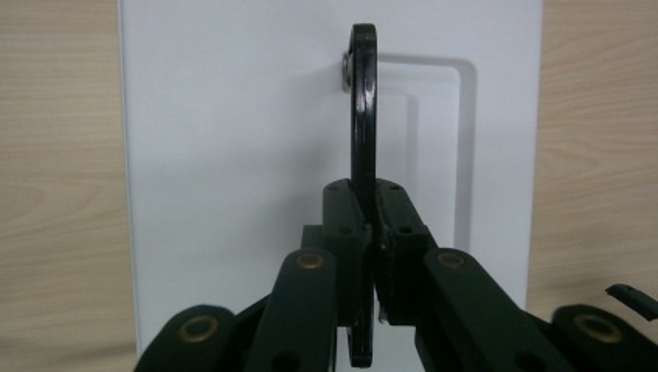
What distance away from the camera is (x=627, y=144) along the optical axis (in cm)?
36.7

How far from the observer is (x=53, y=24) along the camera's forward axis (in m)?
0.265

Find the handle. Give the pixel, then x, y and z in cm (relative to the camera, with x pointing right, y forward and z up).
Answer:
[362, 117], at (0.9, 9.5, 2.0)

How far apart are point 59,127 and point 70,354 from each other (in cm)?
20.1

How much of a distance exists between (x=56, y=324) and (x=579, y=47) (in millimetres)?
565

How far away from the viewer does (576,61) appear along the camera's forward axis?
34.4 centimetres

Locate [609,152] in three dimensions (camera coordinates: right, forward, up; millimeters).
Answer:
(306, 365, 37)

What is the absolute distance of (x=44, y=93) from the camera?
0.270 meters

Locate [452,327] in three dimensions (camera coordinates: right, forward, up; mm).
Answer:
(22, 60, -25)

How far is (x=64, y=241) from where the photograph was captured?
28.6 cm

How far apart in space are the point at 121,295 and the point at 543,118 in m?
0.445

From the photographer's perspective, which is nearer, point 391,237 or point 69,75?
point 391,237

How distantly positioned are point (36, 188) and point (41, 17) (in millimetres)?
136

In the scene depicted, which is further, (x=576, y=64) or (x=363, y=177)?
(x=576, y=64)

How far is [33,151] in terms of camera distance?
10.76 inches

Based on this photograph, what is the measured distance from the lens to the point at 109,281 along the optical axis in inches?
11.68

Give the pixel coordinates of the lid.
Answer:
(233, 155)

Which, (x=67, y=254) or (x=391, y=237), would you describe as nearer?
(x=391, y=237)

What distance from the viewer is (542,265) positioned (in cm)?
36.9
